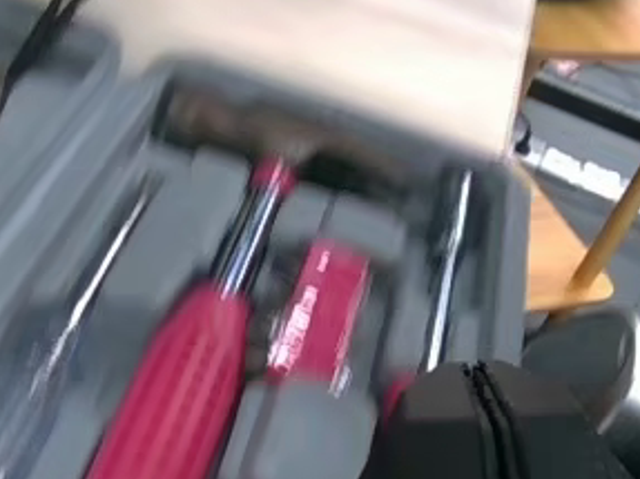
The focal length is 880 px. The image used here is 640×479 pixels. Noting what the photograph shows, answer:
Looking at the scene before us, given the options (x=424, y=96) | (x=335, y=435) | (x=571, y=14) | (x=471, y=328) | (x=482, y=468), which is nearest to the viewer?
(x=482, y=468)

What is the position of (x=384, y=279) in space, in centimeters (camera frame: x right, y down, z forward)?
(1.8, 1.1, 23.3)

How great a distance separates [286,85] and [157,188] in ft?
0.187

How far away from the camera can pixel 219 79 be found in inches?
10.49

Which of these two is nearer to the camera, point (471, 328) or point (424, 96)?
point (471, 328)

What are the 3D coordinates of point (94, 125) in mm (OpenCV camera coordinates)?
(-60, -30, 246)

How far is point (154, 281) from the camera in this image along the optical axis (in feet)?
0.697

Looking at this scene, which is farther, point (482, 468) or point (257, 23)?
point (257, 23)

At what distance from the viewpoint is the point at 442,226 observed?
9.86 inches

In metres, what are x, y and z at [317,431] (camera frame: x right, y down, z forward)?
(0.000, 0.041, 0.185)

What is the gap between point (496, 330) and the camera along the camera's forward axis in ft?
0.706

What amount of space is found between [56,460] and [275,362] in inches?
1.99

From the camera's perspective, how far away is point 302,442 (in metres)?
0.182

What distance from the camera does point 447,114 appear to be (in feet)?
1.067

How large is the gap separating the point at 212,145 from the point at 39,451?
0.113 meters

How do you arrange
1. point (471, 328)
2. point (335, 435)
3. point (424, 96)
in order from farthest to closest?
point (424, 96) → point (471, 328) → point (335, 435)

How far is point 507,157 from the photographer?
328 millimetres

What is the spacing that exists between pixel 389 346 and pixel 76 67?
0.128m

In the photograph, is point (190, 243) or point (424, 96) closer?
point (190, 243)

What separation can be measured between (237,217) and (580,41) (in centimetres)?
71.6

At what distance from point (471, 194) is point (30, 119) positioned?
12.5 centimetres

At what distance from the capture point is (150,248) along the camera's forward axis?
220mm

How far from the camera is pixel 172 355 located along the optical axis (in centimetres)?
18.9
